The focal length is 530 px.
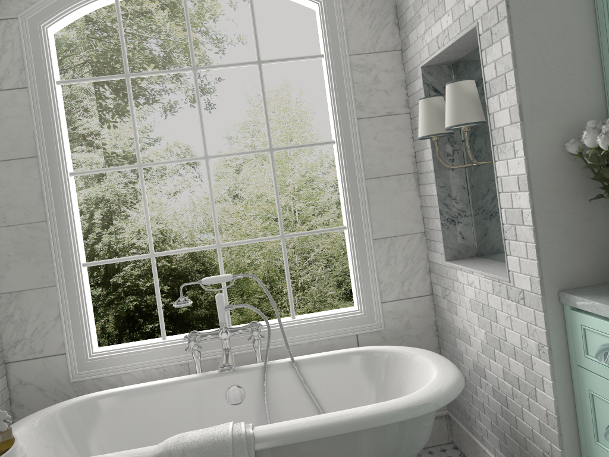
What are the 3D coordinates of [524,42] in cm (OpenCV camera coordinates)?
(84, -62, 200)

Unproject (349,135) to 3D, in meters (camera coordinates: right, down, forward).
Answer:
(0.27, -0.42, 3.15)

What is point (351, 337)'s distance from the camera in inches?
124

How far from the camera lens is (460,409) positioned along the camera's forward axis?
9.95 ft

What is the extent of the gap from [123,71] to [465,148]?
639cm

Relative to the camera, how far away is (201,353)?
289 centimetres

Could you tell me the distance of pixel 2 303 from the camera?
2918 mm

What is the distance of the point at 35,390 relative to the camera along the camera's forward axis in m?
2.94

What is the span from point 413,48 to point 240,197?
5.43 meters

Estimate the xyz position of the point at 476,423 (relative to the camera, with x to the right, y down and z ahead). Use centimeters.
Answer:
(92, 116, 282)

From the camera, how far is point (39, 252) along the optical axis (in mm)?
2940

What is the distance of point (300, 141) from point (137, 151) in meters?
5.34

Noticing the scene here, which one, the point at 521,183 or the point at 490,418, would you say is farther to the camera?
the point at 490,418

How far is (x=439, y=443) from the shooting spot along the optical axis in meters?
3.24

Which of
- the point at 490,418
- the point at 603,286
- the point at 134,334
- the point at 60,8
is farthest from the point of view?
the point at 134,334

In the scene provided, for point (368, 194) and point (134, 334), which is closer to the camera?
point (368, 194)

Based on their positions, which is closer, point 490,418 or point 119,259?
point 490,418

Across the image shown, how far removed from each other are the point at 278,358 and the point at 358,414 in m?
1.11

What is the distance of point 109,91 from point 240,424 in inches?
272

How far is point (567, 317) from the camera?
201 centimetres

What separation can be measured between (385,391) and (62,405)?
5.36ft

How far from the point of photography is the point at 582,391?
6.46ft

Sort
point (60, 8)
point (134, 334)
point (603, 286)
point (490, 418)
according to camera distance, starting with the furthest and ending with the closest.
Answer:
point (134, 334), point (60, 8), point (490, 418), point (603, 286)
